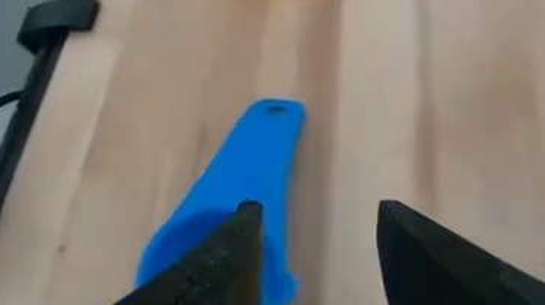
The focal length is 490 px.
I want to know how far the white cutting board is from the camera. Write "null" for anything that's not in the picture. null
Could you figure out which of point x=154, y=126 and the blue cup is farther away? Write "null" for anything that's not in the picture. Point x=154, y=126.
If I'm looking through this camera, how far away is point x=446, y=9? Approximately 10.2 in.
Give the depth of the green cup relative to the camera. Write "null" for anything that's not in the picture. null
